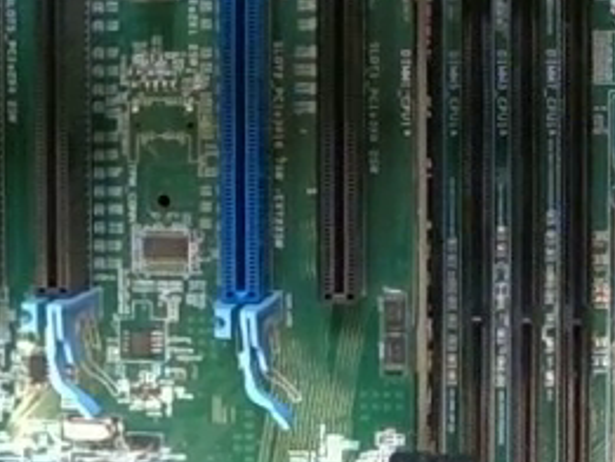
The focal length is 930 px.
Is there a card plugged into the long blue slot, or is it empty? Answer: The long blue slot is empty, with no card plugged into it.
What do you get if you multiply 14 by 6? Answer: 84
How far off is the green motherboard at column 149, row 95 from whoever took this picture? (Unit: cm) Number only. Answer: 20.5
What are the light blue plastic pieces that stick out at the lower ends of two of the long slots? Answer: They are retention clips or levers for holding expansion cards in their slots.
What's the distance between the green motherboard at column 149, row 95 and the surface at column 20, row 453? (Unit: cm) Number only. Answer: 8.6
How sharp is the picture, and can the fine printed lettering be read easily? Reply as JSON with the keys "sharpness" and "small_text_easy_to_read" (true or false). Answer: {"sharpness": "somewhat blurry", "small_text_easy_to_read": false}
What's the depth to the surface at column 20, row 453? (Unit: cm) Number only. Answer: 21.9
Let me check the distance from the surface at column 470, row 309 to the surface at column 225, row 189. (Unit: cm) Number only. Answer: 5.7
